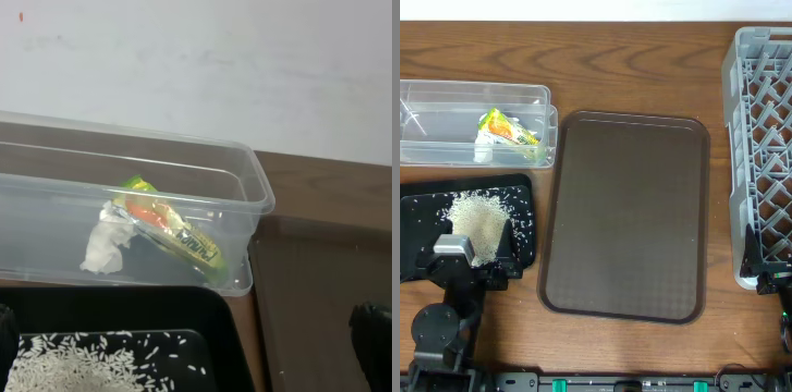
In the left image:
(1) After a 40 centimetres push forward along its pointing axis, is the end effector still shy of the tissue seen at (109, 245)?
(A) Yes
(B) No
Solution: B
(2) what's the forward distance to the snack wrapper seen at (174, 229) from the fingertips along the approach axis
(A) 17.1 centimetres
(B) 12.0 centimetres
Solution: A
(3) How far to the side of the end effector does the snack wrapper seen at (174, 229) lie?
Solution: 0.6 centimetres left.
